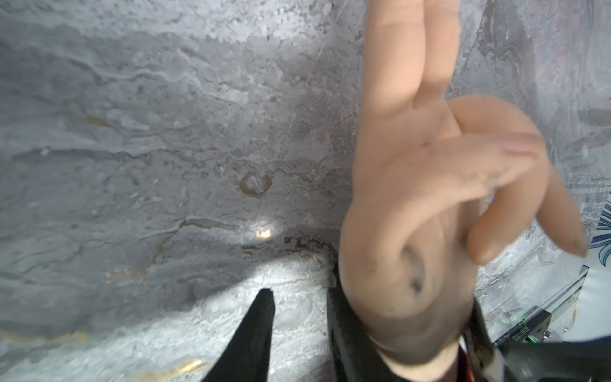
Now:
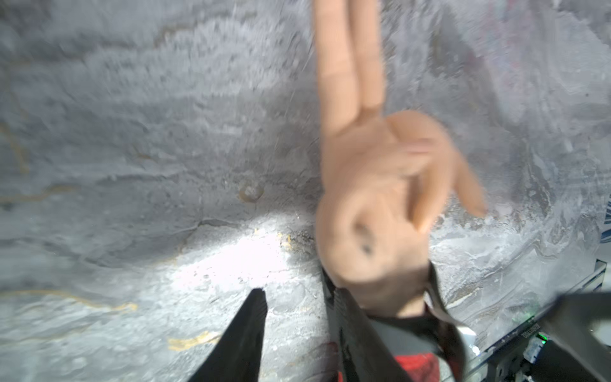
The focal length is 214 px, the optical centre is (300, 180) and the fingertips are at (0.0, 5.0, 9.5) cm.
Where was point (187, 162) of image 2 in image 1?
[166, 135]
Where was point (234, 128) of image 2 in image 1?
[236, 92]
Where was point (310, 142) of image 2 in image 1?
[335, 122]
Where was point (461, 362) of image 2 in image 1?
out of view
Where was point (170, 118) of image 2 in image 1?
[140, 66]
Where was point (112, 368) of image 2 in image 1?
out of view
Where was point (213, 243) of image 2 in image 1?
[200, 250]
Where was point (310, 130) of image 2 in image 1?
[336, 106]
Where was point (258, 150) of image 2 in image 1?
[268, 127]
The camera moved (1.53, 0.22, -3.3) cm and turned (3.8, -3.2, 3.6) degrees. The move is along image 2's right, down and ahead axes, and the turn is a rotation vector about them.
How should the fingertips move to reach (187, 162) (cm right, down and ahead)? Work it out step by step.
In image 1: (166, 135)
Lens distortion: small
Corrected for the turn = (166, 135) rotated by (-3.8, 3.2, -3.6) degrees = (181, 159)
Shift in x = 181 - 187 = -6 px, too small to triangulate
Estimated depth ≈ 11.3 cm
Right of the camera = (x - centre x) · depth / focal length = (187 - 300) · 11.3 / 214 = -6.0 cm
Down from the camera = (y - centre y) · depth / focal length = (162 - 180) · 11.3 / 214 = -1.0 cm
Offset = (right, down, depth) - fingertips = (-6.0, -1.0, 11.3) - (0.0, 5.0, 9.5) = (-6.0, -6.0, 1.8) cm
Would the fingertips close on that exact spot? no
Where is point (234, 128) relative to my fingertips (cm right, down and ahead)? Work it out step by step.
In image 1: (236, 92)
Lens distortion: small
Corrected for the turn = (236, 92) rotated by (-3.8, 3.2, -3.6) degrees = (245, 113)
Shift in y = 113 - 128 = -15 px
Pixels from centre = 113 - 180 = -67 px
Depth = (focal length · move down - pixels from centre · move ahead) / shift = (214 · 0.22 - (-67) · (-3.3)) / (-15) = (47.08 - 221.1) / (-15) = -174.02 / (-15) = 11.6 cm
Right of the camera ≈ -3.6 cm
Down from the camera ≈ -2.6 cm
Offset = (right, down, depth) - fingertips = (-3.6, -2.6, 11.6) - (0.0, 5.0, 9.5) = (-3.6, -7.6, 2.1) cm
Would the fingertips close on that exact spot? no
